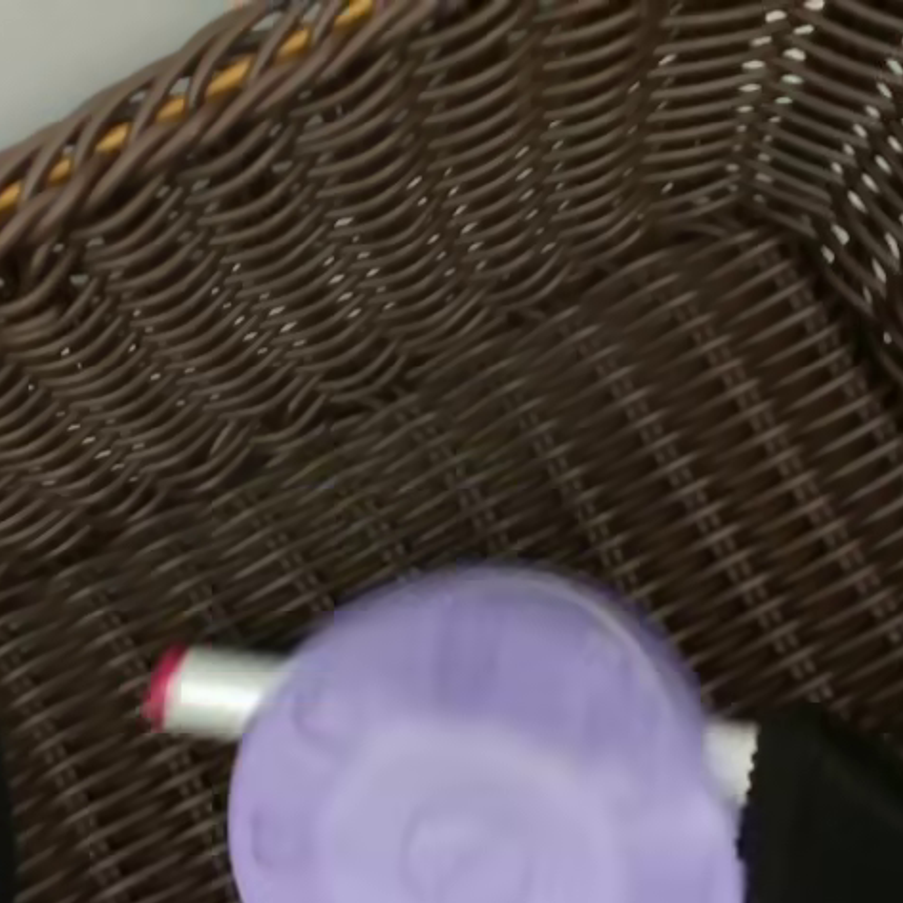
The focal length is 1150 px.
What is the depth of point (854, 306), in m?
0.256
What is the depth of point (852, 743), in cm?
10.7
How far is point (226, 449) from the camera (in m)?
0.266
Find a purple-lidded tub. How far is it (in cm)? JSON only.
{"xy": [480, 745], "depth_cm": 18.1}
